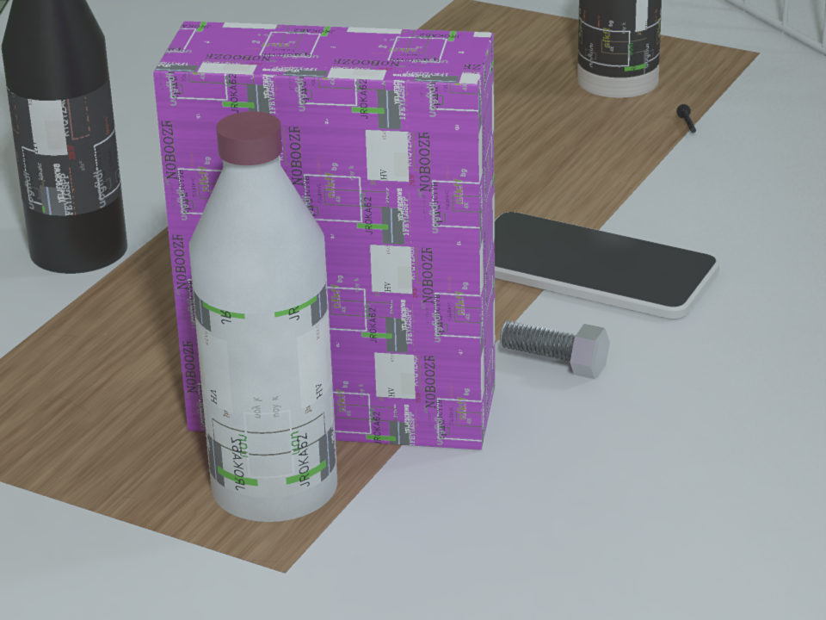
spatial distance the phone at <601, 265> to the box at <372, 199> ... 25.2 centimeters
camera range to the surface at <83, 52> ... 120.1 centimeters
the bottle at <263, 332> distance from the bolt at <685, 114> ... 51.4 centimeters
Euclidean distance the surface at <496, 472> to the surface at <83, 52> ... 34.8 centimeters
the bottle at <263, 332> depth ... 99.2 centimeters
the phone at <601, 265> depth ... 124.2 centimeters
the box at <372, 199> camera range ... 102.8 centimeters
